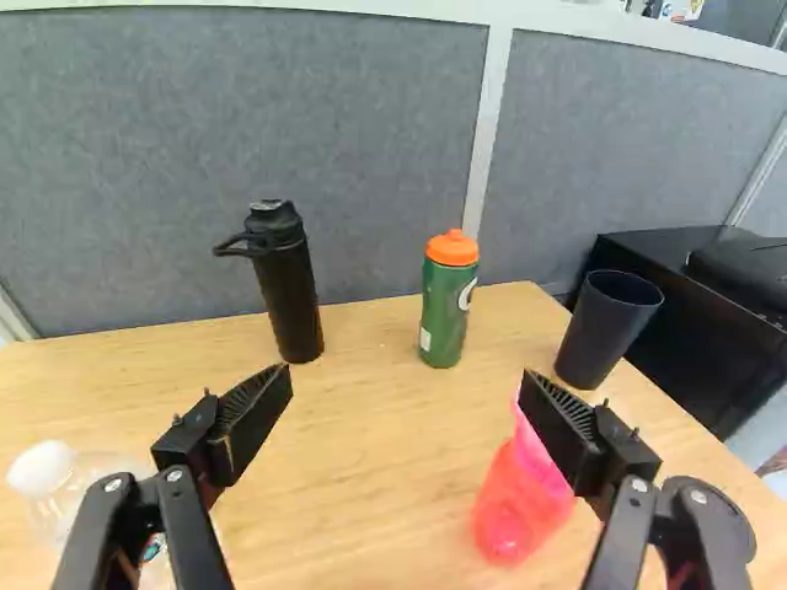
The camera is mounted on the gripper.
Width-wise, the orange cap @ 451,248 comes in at 6.6 cm.
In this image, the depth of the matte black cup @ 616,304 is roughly 35.5 cm.
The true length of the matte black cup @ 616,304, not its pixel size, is 18.1 cm.
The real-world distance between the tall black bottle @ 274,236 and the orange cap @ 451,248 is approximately 21.8 cm.
